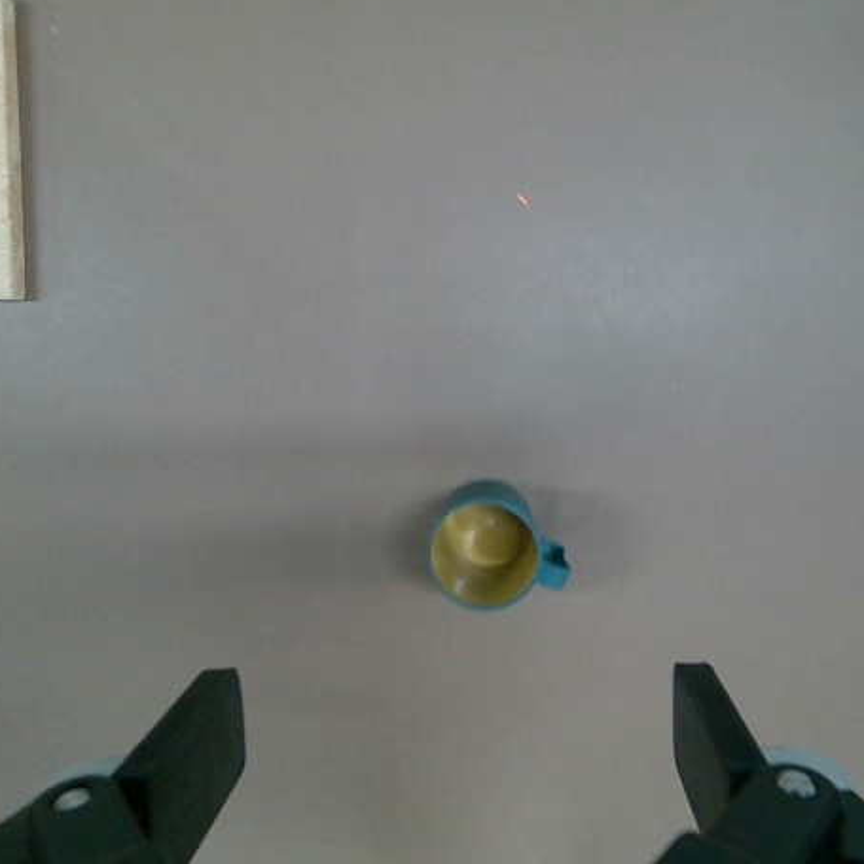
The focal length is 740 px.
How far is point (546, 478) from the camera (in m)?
0.611
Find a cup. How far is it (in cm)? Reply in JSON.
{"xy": [491, 552], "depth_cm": 60.5}
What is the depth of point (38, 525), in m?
0.624
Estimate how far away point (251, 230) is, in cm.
59.8
